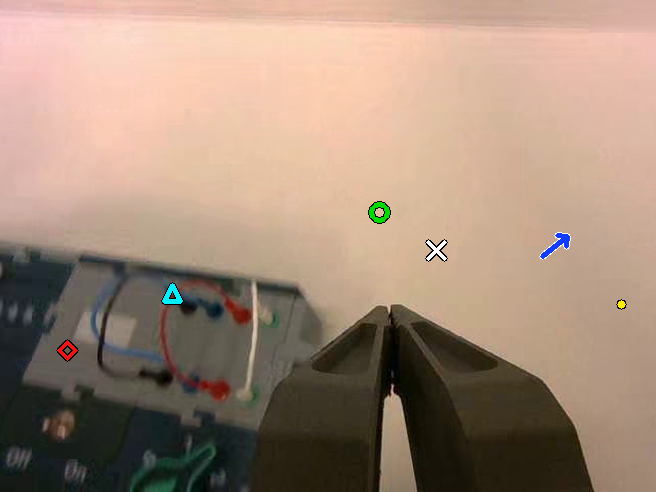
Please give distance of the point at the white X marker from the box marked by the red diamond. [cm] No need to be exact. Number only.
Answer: 33
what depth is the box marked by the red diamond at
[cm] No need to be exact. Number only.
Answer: 36
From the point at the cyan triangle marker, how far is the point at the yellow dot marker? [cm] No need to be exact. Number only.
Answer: 40
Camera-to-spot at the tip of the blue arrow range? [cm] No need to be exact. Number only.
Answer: 42
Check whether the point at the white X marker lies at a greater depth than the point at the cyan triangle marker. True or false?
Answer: true
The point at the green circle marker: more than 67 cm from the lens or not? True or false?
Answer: false
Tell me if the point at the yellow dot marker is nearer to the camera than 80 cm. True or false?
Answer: true
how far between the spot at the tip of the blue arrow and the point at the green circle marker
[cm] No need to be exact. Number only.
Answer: 19
